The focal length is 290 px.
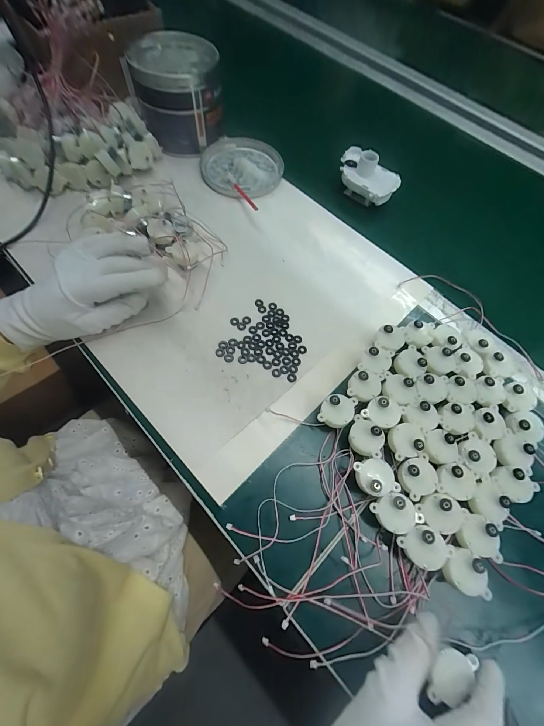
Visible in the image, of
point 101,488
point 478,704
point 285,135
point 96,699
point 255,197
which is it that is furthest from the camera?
point 285,135

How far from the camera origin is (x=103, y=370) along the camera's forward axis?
0.31 m

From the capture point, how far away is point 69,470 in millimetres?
351

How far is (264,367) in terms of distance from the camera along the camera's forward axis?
0.33 metres

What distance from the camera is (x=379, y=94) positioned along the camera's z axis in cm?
68.5

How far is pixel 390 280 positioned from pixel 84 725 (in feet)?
1.87

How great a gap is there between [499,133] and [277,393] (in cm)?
74.9

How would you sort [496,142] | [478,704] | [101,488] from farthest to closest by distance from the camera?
[496,142] → [101,488] → [478,704]

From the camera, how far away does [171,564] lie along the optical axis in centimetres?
35.6

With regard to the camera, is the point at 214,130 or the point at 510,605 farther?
the point at 214,130

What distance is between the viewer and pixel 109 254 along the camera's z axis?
1.000 ft

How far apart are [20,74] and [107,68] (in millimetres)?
118

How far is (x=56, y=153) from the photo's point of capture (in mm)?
383

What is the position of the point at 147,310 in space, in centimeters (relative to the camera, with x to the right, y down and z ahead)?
(-15.0, -6.3, 34.9)

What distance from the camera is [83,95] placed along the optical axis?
1.329 feet

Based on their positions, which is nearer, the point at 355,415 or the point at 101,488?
the point at 355,415

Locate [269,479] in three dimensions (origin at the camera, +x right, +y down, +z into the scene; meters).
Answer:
(-0.002, 0.113, 0.282)

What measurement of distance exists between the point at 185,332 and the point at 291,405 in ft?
0.48

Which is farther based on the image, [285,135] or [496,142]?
[285,135]

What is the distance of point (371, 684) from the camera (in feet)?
0.66

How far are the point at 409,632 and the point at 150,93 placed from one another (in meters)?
0.66

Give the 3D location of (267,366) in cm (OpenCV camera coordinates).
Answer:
(-0.5, 0.4, 33.1)

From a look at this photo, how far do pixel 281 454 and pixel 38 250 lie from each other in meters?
0.39
